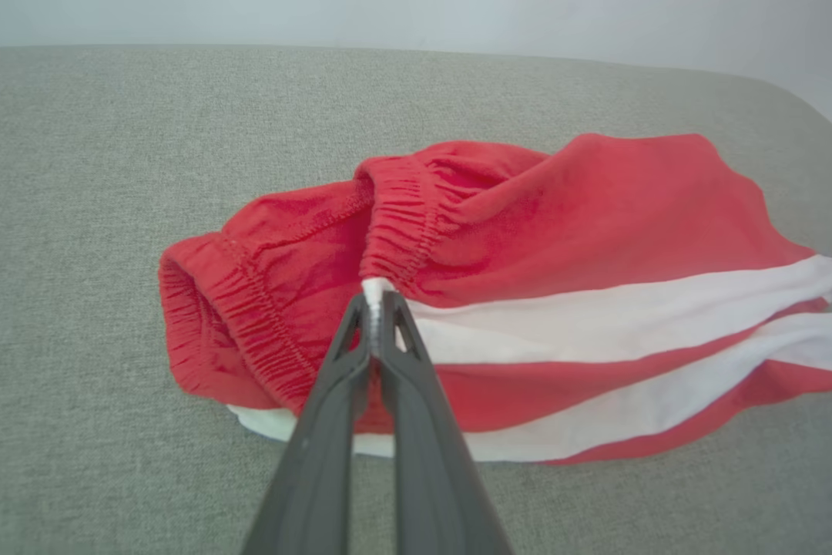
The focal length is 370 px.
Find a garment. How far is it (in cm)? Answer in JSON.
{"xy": [612, 291], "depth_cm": 16.5}
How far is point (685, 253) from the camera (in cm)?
17.7
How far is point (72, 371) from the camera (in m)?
0.146
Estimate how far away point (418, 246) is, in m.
0.132
